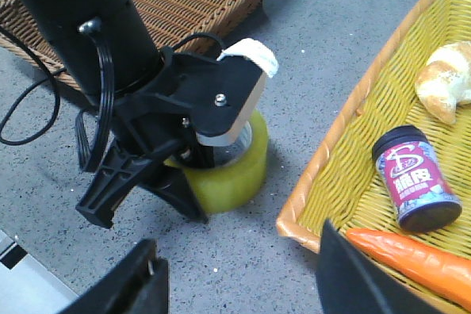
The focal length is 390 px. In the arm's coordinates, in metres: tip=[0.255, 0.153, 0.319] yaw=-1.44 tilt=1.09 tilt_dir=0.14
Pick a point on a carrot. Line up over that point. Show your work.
Carrot: pixel (459, 279)
Where the gripper would land: below the image
Offset right in the image ~ 0.147 m
Offset up in the image ~ 0.063 m
Image right, in the arm's axes = (cos(yaw), sin(yaw)) = (cos(-1.44), sin(-1.44)) = (0.130, -0.991)
Image up, in the arm's axes = (-sin(yaw), cos(yaw)) = (0.991, 0.130)
Move = offset right * image right + offset up * image up = 0.147 * (0.130, -0.991) + 0.063 * (0.991, 0.130) = (0.082, -0.137) m
Goal = tip + move = (0.255, 0.153) + (0.082, -0.137) = (0.337, 0.016) m
Length of the move = sqrt(0.082**2 + (-0.137)**2) = 0.160 m
Lined up before the move (within 0.02 m)? 0.160 >= 0.02, so no
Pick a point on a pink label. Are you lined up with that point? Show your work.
Pink label: pixel (407, 166)
Where the gripper would land: below the image
Offset right in the image ~ 0.133 m
Offset up in the image ~ 0.149 m
Image right, in the arm's axes = (cos(yaw), sin(yaw)) = (cos(-1.44), sin(-1.44)) = (0.130, -0.991)
Image up, in the arm's axes = (-sin(yaw), cos(yaw)) = (0.991, 0.130)
Move = offset right * image right + offset up * image up = 0.133 * (0.130, -0.991) + 0.149 * (0.991, 0.130) = (0.165, -0.112) m
Goal = tip + move = (0.255, 0.153) + (0.165, -0.112) = (0.420, 0.041) m
Length of the move = sqrt(0.165**2 + (-0.112)**2) = 0.199 m
Lined up (within 0.02 m)? 0.199 >= 0.02, so no
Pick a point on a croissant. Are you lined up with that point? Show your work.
Croissant: pixel (453, 78)
Where the gripper would land: below the image
Offset right in the image ~ 0.206 m
Offset up in the image ~ 0.252 m
Image right, in the arm's axes = (cos(yaw), sin(yaw)) = (cos(-1.44), sin(-1.44)) = (0.130, -0.991)
Image up, in the arm's axes = (-sin(yaw), cos(yaw)) = (0.991, 0.130)
Move = offset right * image right + offset up * image up = 0.206 * (0.130, -0.991) + 0.252 * (0.991, 0.130) = (0.277, -0.171) m
Goal = tip + move = (0.255, 0.153) + (0.277, -0.171) = (0.532, -0.018) m
Length of the move = sqrt(0.277**2 + (-0.171)**2) = 0.326 m
Lined up (within 0.02 m)? 0.326 >= 0.02, so no
